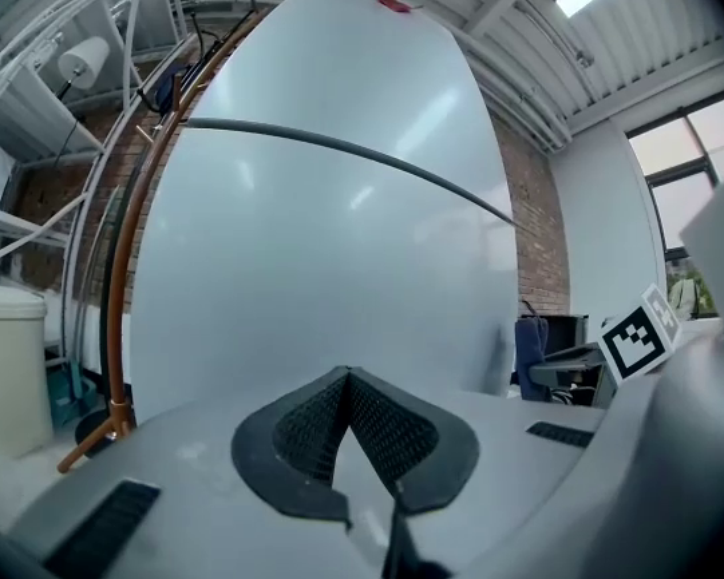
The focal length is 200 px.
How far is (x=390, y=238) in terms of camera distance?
20.3 cm

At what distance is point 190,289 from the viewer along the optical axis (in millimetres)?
134

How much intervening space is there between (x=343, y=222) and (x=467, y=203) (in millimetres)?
194

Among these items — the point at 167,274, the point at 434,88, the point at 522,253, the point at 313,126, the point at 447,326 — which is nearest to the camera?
the point at 167,274

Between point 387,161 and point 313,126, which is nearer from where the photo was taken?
point 313,126

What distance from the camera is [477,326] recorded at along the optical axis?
262mm

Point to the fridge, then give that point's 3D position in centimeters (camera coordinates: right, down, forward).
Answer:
[327, 249], at (-3.1, -3.6, 17.7)

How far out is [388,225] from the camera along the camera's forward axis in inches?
7.99

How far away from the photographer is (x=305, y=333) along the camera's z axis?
169 mm

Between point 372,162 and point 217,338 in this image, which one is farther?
point 372,162

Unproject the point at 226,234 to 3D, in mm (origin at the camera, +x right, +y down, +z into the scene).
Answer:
(-113, -45, 145)

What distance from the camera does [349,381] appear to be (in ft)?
0.342

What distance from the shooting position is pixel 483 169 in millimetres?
295

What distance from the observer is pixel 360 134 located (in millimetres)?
194

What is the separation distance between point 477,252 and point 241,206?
290 millimetres

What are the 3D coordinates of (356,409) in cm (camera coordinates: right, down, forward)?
(-0.2, 6.4, 10.1)

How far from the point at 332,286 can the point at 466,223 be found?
0.672 ft

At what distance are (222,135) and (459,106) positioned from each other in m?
0.425
